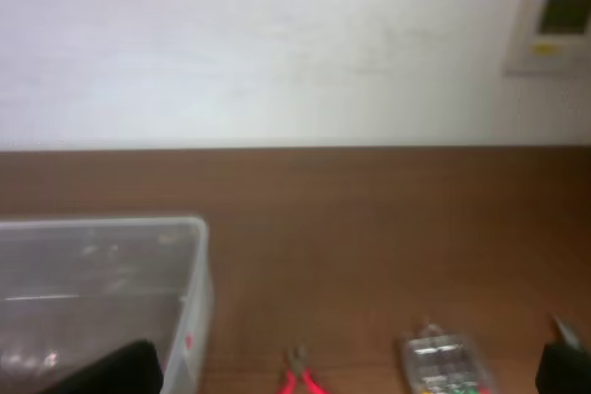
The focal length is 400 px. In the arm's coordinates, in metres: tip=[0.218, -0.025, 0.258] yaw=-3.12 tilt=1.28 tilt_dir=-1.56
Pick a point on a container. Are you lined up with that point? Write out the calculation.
Container: at (81, 285)
Going straight down, the gripper lands: below the picture
Gap right in the picture ~ -0.274 m
Gap up in the picture ~ 0.215 m
Picture right, in the arm's axes = (cos(yaw), sin(yaw)) = (cos(-3.12), sin(-3.12)) = (-1.000, -0.022)
Picture up, in the arm's axes = (-sin(yaw), cos(yaw)) = (0.022, -1.000)
Move = gap right * picture right + gap up * picture up = -0.274 * (-1.000, -0.022) + 0.215 * (0.022, -1.000) = (0.279, -0.209) m
New position = tip + move = (0.218, -0.025) + (0.279, -0.209) = (0.497, -0.234) m
Distance to move = sqrt(0.279**2 + (-0.209)**2) = 0.349 m
Lined up (within 0.02 m)? 0.349 >= 0.02, so no
